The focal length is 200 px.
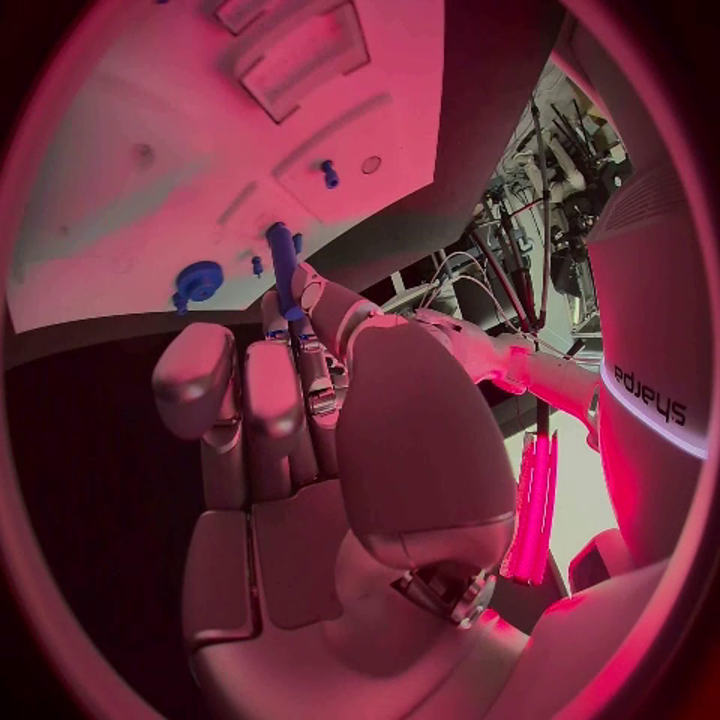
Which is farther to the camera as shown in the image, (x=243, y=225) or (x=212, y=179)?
(x=243, y=225)

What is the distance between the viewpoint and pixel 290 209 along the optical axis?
0.624 feet

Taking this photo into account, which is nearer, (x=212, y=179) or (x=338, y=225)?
(x=212, y=179)

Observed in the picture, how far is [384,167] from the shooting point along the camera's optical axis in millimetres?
186

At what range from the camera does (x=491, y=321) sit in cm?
133.9

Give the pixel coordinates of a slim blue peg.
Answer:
(282,260)

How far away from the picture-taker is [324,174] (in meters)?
0.163

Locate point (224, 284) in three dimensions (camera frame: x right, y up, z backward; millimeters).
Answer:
(-194, 89, -256)

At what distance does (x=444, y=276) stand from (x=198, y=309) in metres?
1.463

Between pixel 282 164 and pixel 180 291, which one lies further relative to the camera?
pixel 180 291

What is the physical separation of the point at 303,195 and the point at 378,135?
89 millimetres

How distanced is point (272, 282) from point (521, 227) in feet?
5.353

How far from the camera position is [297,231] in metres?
0.234

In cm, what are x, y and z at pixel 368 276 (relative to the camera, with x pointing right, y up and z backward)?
(4.2, 20.0, -59.1)

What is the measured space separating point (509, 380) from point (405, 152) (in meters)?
0.423

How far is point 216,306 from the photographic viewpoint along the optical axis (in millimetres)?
302

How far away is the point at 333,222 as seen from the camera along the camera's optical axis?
10.08 inches

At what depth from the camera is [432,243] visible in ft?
1.757
